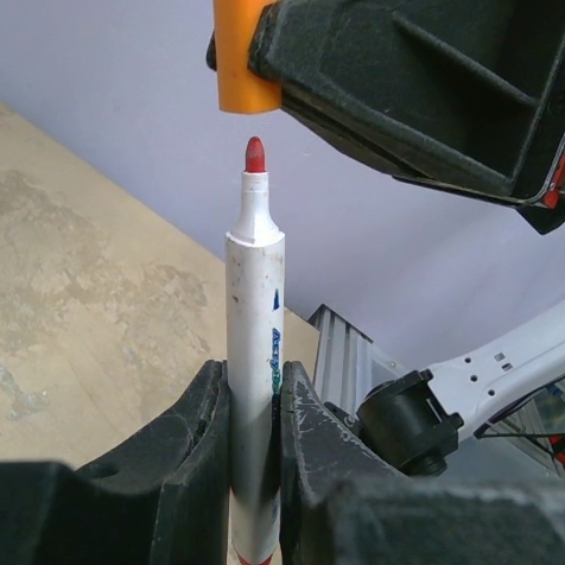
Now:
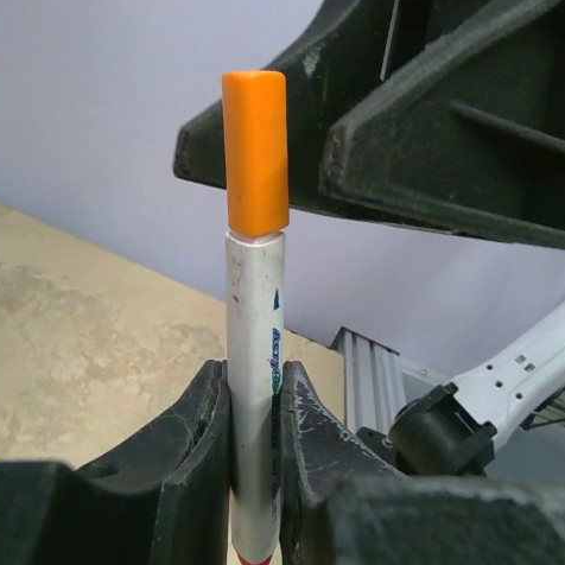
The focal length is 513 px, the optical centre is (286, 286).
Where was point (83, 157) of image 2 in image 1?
[100, 76]
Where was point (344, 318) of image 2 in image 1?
[327, 296]
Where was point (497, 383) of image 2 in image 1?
[473, 377]
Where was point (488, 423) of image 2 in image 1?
[456, 414]
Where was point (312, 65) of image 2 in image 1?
moved
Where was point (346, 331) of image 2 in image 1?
[325, 309]
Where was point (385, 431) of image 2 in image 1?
[349, 409]
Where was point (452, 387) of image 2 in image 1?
[428, 374]
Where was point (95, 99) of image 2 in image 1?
[125, 18]
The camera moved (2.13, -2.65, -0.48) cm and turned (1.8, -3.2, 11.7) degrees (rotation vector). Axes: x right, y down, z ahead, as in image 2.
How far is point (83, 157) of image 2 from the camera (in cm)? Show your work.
Same point in image 1: (100, 76)
Lens distortion: small
Without the rotation = (100, 76) rotated by (-1.8, 3.2, -11.7) degrees = (98, 136)
Shift in y = 136 − 157 = -21 px
Pixels from centre = 136 − 286 = -150 px
Depth = (focal length × move down − pixels from centre × move ahead) / shift = (513 × (-2.65) − (-150) × (-0.48)) / (-21) = (-1359.45 − 72) / (-21) = -1431.45 / (-21) = 68.2 cm
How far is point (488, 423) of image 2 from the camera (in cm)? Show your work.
Same point in image 1: (456, 414)
Lens distortion: small
Without the rotation = (456, 414) rotated by (-1.8, 3.2, -11.7) degrees = (515, 393)
Shift in y = 393 − 423 = -30 px
Pixels from centre = 393 − 286 = 107 px
Depth = (focal length × move down − pixels from centre × move ahead) / shift = (513 × (-2.65) − 107 × (-0.48)) / (-30) = (-1359.45 − (-51.36)) / (-30) = -1308.09 / (-30) = 43.6 cm
